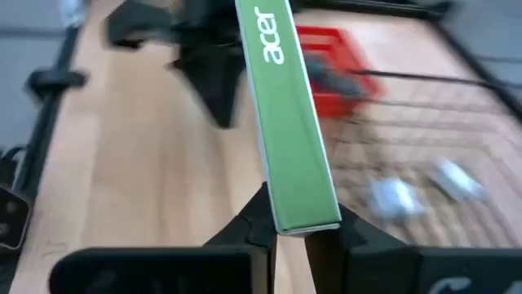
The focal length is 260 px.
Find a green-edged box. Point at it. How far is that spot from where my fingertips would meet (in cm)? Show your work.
Where the fingertips would meet: at (287, 193), depth: about 10.9 cm
Green-edged box: at (287, 115), depth: about 7.4 cm
Forward = object depth - fingertip depth = 7.4 - 10.9 = -3.5 cm
Right of the fingertips: about -0.3 cm
Down from the fingertips: about -2.8 cm
Straight-line distance = sqrt(forward^2 + right^2 + down^2) = sqrt((-3.5)^2 + (-0.3)^2 + (-2.8)^2) = 4.5 cm
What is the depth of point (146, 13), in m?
0.177
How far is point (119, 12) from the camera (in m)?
0.187
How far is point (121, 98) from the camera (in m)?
0.324
